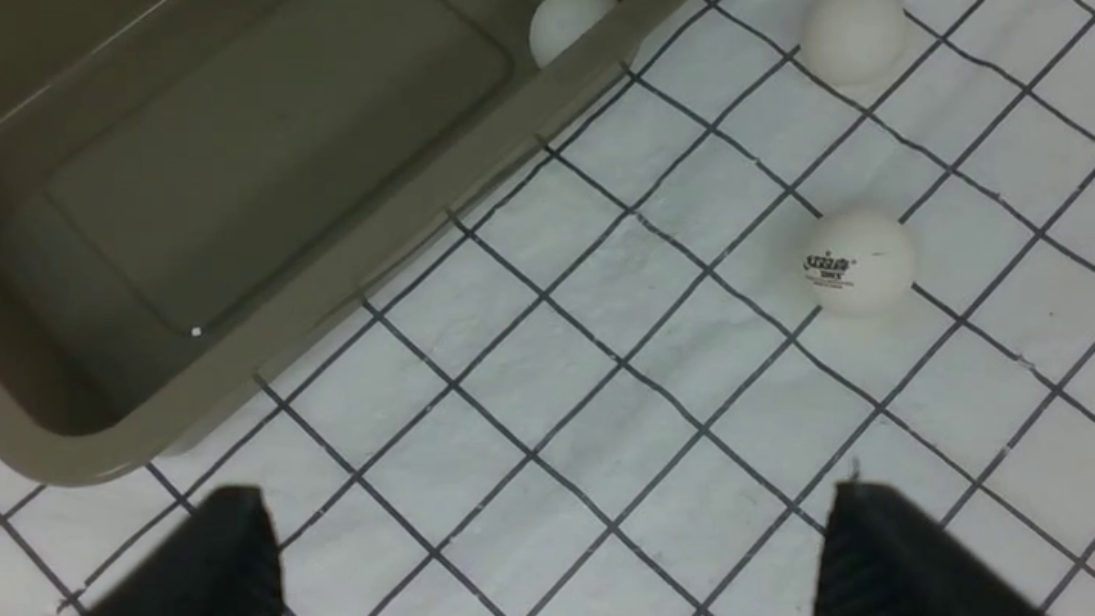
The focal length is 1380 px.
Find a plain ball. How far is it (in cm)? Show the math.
Position in the image: (852, 32)
Edge pixels: (810, 7), (895, 63)
Size in the image = sqrt((895 - 810)^2 + (63 - 7)^2) = 102 px
Physical size ≈ 4.0 cm
Distance = focal length * physical size / size in the image = 1380 * 4.0 / 102 = 54.1 cm
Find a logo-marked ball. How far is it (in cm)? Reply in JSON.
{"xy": [855, 256], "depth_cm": 47.4}
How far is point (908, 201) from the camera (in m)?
0.52
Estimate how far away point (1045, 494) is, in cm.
46.9
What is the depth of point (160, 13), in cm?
58.9
